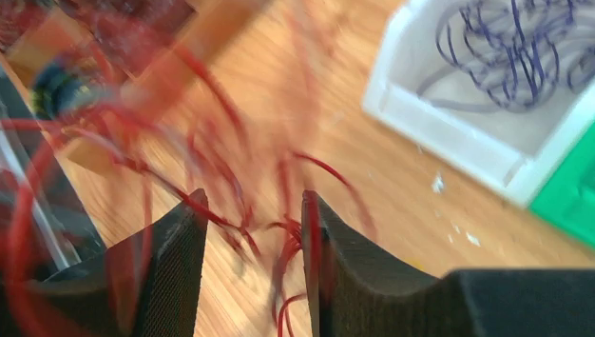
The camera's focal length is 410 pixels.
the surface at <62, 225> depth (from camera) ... 38 centimeters
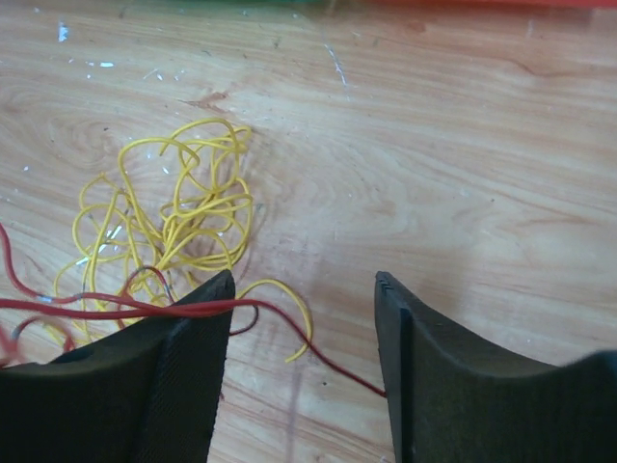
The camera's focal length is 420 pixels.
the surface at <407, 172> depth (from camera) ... 19 centimeters
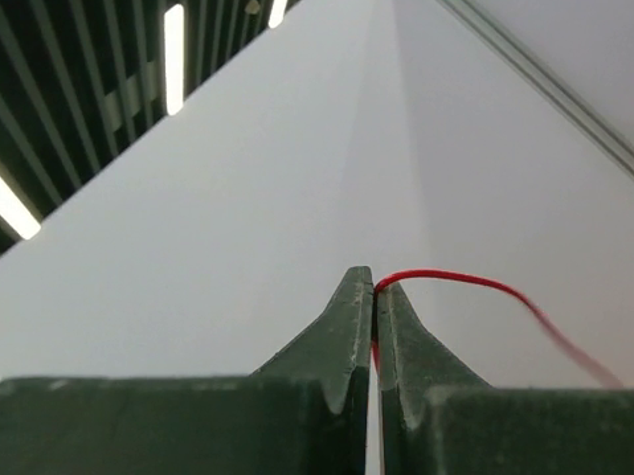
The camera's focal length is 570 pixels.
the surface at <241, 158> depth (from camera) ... 76 centimeters
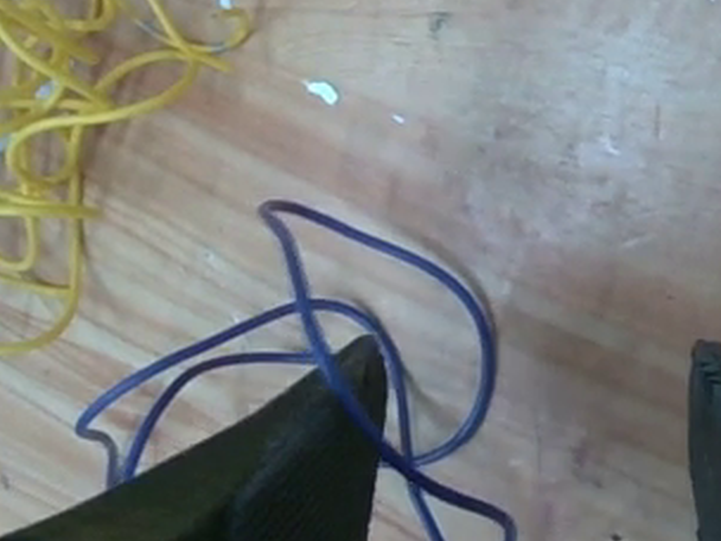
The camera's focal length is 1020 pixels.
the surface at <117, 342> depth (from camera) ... 22 centimeters
